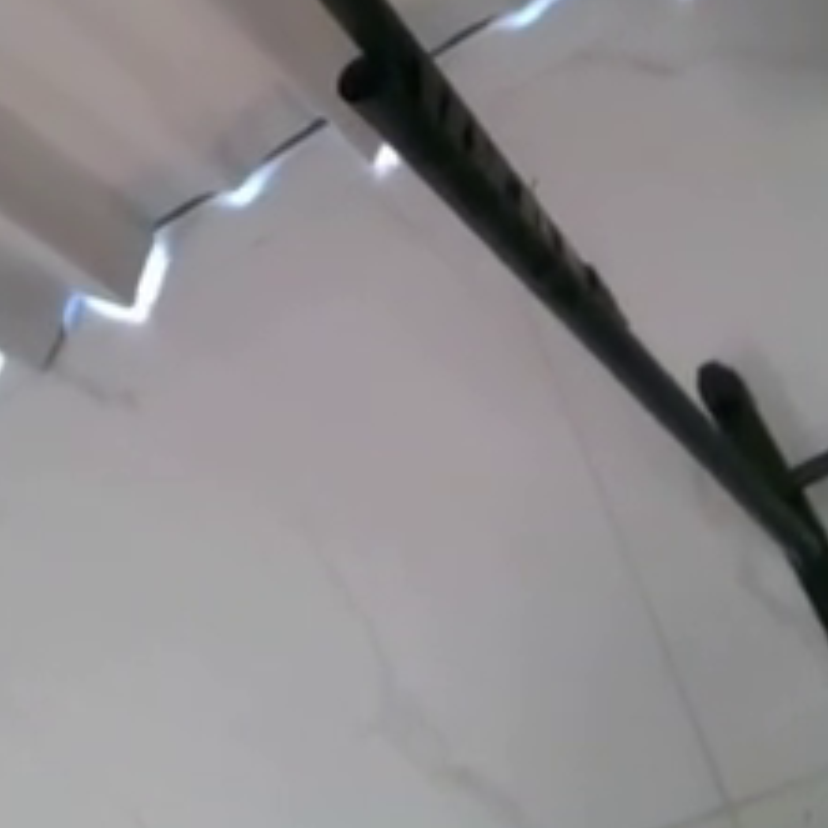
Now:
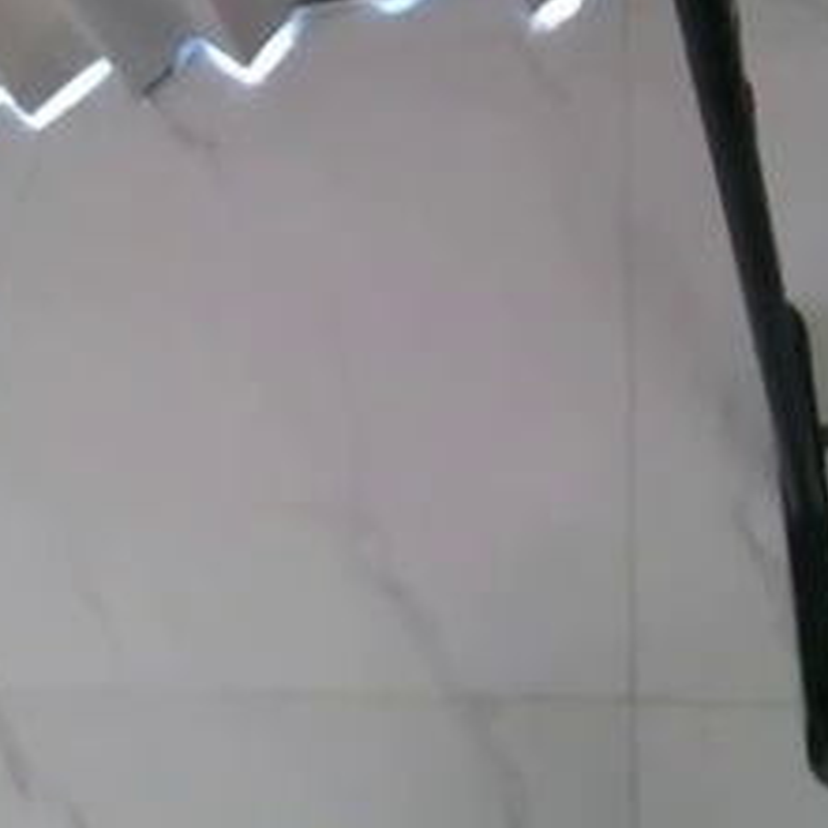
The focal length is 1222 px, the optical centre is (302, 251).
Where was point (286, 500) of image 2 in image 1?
[330, 727]
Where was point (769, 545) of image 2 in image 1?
[789, 600]
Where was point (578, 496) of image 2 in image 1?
[598, 618]
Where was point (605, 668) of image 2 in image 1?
[690, 784]
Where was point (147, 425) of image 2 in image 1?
[171, 700]
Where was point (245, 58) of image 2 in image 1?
[125, 297]
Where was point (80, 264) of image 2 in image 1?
[46, 558]
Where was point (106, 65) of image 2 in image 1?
out of view
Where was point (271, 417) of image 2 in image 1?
[284, 647]
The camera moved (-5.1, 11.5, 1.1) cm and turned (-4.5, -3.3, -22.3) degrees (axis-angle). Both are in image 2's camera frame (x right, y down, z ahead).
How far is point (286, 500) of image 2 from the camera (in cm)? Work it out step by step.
Match in image 1: (330, 727)
Lens distortion: small
Without the rotation = (330, 727) rotated by (4.5, 3.3, 22.3) degrees = (237, 611)
Disparity in y = 611 - 500 = 111 px
Pixels from centre = 611 - 251 = 360 px
Depth = (focal length · move down - pixels from centre · move ahead) / disparity = (1222 · 11.5 - 360 · 1.1) / 111 = (14053 - 396) / 111 = 13657 / 111 = 123.0 cm
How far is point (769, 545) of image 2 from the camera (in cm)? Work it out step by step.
Match in image 1: (789, 600)
Lens distortion: small
Without the rotation = (789, 600) rotated by (4.5, 3.3, 22.3) degrees = (706, 677)
Disparity in y = 677 - 545 = 132 px
Pixels from centre = 677 - 251 = 426 px
Depth = (focal length · move down - pixels from centre · move ahead) / disparity = (1222 · 11.5 - 426 · 1.1) / 132 = (14053 - 468.6) / 132 = 13584.4 / 132 = 102.9 cm
